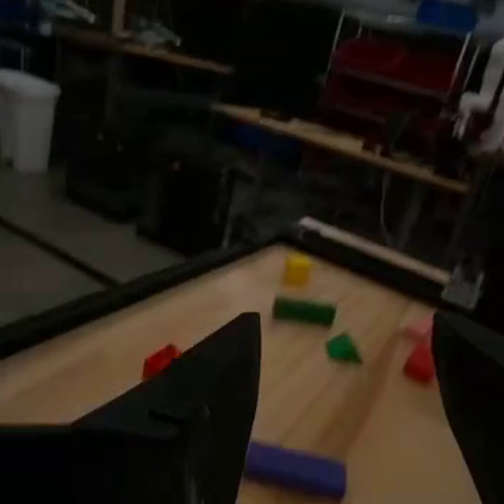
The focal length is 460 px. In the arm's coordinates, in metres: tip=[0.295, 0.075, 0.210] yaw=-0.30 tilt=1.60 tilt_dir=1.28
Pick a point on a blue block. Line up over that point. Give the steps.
Blue block: at (294, 469)
Where the gripper would land: below the picture
Gap right in the picture ≈ 0.035 m
Gap up in the picture ≈ 0.163 m
Picture right, in the arm's axes = (cos(yaw), sin(yaw)) = (cos(-0.30), sin(-0.30)) = (0.955, -0.296)
Picture up, in the arm's axes = (-sin(yaw), cos(yaw)) = (0.296, 0.955)
Move = gap right × picture right + gap up × picture up = 0.035 × (0.955, -0.296) + 0.163 × (0.296, 0.955) = (0.082, 0.145) m
Target = tip + move = (0.295, 0.075) + (0.082, 0.145) = (0.377, 0.220) m
Distance to move = √(0.082² + 0.145²) = 0.167 m
Lined up already (within 0.02 m)? 0.167 ≥ 0.02, so no
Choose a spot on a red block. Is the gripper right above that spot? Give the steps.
Red block: at (419, 364)
Where the gripper would land: below the picture
Gap right in the picture ≈ 0.170 m
Gap up in the picture ≈ 0.346 m
Picture right, in the arm's axes = (cos(yaw), sin(yaw)) = (cos(-0.30), sin(-0.30)) = (0.955, -0.296)
Picture up, in the arm's axes = (-sin(yaw), cos(yaw)) = (0.296, 0.955)
Move = gap right × picture right + gap up × picture up = 0.170 × (0.955, -0.296) + 0.346 × (0.296, 0.955) = (0.265, 0.280) m
Target = tip + move = (0.295, 0.075) + (0.265, 0.280) = (0.560, 0.355) m
Distance to move = √(0.265² + 0.280²) = 0.386 m
Lined up (within 0.02 m)? 0.386 ≥ 0.02, so no
